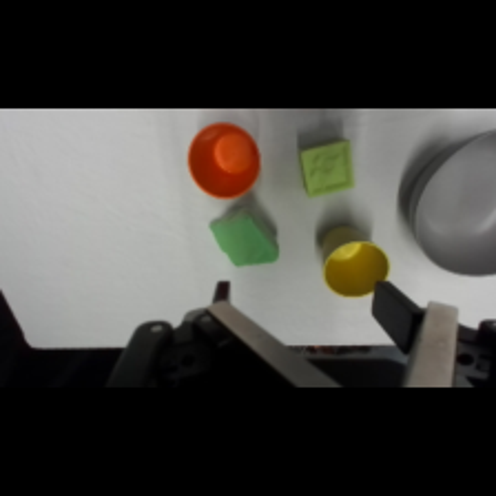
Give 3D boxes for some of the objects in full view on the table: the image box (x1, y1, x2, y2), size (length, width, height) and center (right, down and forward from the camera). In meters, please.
1. green block: [210, 210, 279, 266]; [0.080, 0.075, 0.059]; [-0.004, -0.017, 0.381] m
2. orange cup: [188, 124, 261, 199]; [0.082, 0.074, 0.071]; [-0.026, -0.109, 0.335] m
3. yellow cup: [323, 226, 390, 297]; [0.083, 0.078, 0.081]; [0.141, 0.012, 0.370] m

